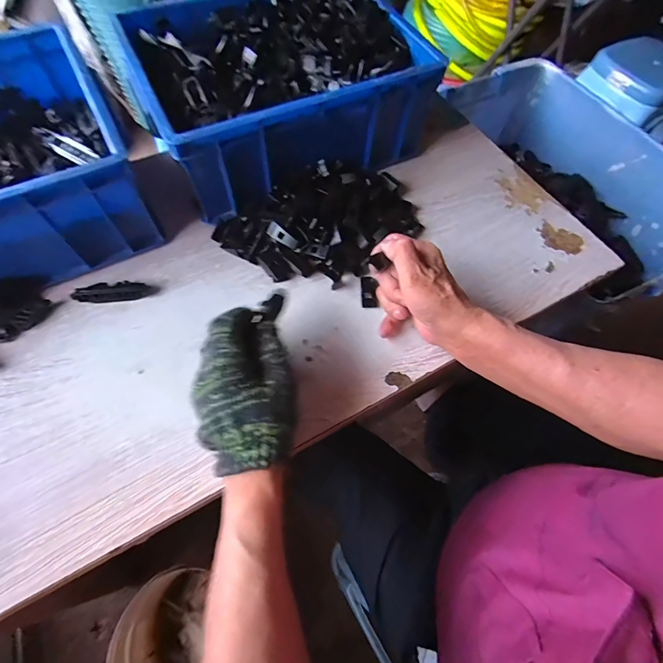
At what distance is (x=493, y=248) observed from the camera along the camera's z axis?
0.47 metres

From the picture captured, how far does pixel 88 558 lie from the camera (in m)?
0.30

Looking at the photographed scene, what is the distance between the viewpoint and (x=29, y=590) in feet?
0.96

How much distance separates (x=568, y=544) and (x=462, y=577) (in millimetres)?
129

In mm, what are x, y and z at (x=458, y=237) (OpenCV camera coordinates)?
(165, -122, 475)

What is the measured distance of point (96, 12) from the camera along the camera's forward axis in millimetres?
1122

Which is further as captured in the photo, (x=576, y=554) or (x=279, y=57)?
(x=279, y=57)

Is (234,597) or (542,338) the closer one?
(234,597)

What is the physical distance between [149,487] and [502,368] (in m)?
0.35

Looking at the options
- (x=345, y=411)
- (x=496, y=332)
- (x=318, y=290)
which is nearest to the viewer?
(x=496, y=332)

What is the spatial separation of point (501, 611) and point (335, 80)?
0.57 metres

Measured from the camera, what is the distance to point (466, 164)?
540mm

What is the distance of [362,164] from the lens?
49.4 centimetres

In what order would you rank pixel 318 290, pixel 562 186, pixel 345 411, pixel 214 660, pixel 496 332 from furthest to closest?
pixel 562 186, pixel 318 290, pixel 345 411, pixel 496 332, pixel 214 660

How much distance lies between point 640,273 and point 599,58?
91.9 centimetres

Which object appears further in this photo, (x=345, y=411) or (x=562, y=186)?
(x=562, y=186)

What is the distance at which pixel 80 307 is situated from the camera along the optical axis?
1.332ft

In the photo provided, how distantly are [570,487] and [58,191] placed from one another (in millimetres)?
532

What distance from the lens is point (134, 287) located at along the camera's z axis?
41.8 cm

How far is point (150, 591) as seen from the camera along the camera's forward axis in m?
0.84

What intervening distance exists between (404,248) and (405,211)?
167 mm

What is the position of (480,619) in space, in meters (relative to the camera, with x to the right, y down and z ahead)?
(0.127, 0.246, 0.311)

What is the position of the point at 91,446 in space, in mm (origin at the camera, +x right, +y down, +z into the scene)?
(-228, 109, 346)
